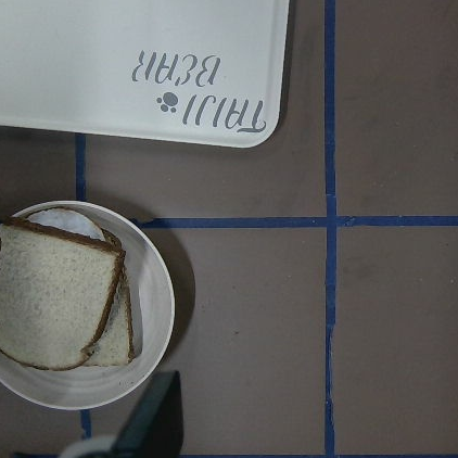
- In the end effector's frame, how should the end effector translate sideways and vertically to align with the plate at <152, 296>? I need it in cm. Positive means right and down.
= [-15.0, 7.5]
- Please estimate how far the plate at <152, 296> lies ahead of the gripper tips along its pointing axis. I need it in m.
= 0.323
